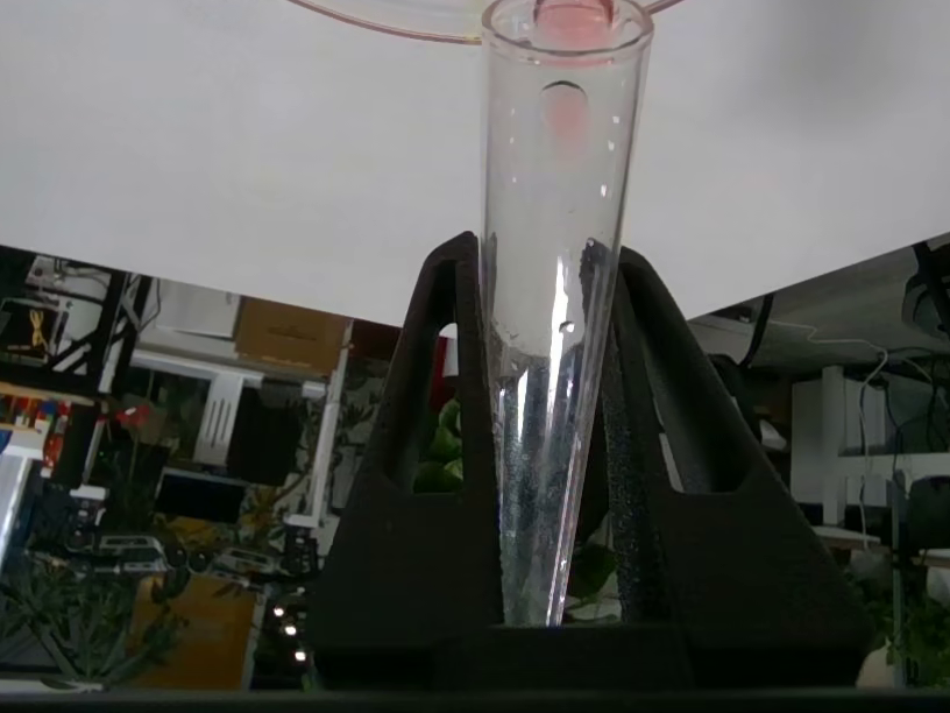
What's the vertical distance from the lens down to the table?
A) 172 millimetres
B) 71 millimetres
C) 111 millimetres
C

